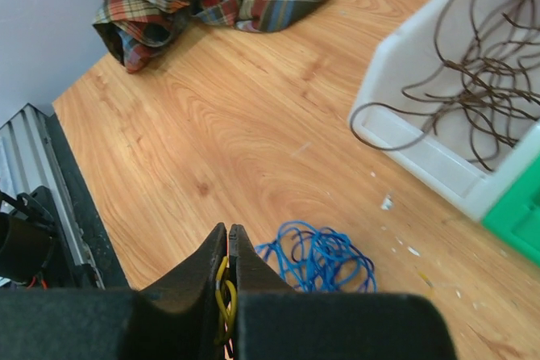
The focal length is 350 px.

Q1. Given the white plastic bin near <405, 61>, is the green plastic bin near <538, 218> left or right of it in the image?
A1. right

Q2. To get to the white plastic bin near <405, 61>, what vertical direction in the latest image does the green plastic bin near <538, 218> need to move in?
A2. up

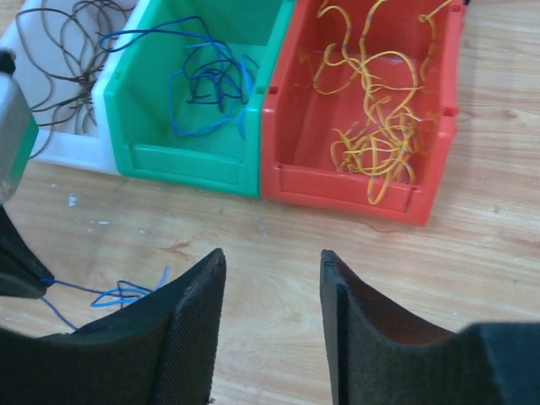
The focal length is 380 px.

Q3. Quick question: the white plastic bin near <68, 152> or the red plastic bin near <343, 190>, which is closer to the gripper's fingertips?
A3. red plastic bin

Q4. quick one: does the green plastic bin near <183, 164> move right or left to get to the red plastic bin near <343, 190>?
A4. right

